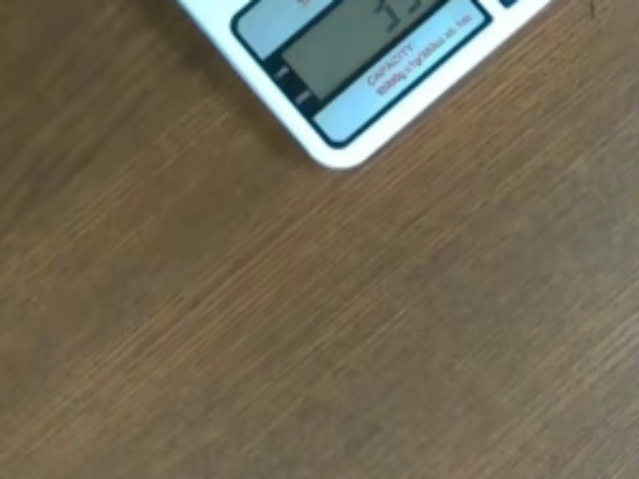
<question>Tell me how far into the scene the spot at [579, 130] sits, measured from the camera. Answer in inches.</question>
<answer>11.0 inches</answer>
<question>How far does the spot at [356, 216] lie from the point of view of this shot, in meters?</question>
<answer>0.281 meters</answer>
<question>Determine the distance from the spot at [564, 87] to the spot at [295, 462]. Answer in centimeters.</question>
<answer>15.6 centimeters</answer>
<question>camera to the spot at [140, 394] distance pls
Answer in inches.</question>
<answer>11.1 inches</answer>
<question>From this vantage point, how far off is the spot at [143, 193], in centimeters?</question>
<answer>28.4 centimeters</answer>
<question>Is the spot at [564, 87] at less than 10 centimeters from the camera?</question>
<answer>No</answer>
